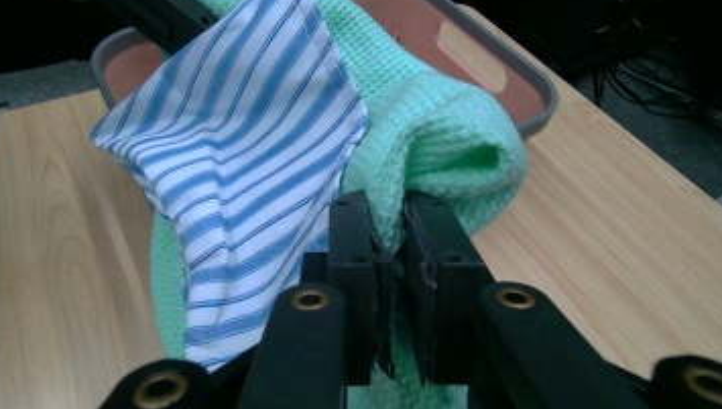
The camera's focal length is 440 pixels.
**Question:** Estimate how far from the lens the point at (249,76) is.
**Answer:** 5.4 inches

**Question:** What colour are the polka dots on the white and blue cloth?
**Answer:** The white and blue cloth has stripes, not polka dots.

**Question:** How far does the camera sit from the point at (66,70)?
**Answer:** 48.3 inches

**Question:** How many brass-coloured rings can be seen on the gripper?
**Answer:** Four

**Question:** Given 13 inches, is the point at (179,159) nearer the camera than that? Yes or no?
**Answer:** Yes

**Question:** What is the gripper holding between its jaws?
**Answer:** A green textured cloth

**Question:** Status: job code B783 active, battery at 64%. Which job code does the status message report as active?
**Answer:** The active job code is B783.

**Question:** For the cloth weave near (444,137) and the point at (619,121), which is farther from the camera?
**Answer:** The point at (619,121)

